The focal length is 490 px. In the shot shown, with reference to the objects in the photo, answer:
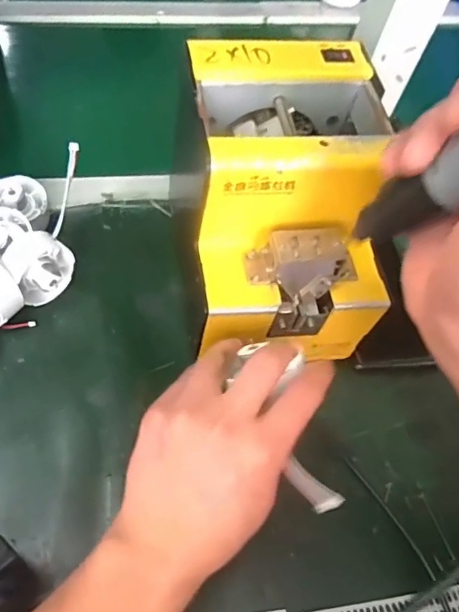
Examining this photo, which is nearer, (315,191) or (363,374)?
(315,191)

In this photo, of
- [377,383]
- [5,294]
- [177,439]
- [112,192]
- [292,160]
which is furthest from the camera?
[112,192]

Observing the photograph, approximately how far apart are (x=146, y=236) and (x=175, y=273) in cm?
5.3

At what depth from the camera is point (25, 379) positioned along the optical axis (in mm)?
343

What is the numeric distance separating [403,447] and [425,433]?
0.020 m

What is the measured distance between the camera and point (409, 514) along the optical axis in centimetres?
33.5

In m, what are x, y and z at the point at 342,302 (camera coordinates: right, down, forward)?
(0.071, 0.001, 0.332)

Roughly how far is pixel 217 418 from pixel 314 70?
0.252 metres

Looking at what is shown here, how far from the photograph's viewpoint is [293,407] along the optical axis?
251mm

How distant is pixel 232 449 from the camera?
0.234 m

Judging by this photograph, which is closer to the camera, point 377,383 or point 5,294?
point 5,294

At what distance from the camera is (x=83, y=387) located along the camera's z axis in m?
0.341

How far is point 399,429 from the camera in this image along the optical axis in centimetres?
36.8

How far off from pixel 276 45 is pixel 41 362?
275mm

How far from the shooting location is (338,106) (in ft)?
1.232

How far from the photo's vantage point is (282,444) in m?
0.243

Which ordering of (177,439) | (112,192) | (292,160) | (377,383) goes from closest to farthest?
(177,439)
(292,160)
(377,383)
(112,192)

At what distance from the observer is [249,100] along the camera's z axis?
0.359 metres

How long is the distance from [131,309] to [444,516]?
27.0 cm

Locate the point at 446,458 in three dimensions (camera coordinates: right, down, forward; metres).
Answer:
(0.151, 0.111, 0.356)

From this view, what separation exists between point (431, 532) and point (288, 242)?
21.5 cm

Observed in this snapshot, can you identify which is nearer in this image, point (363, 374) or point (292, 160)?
point (292, 160)

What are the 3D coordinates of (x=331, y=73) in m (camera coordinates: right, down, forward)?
(0.065, -0.152, 0.363)
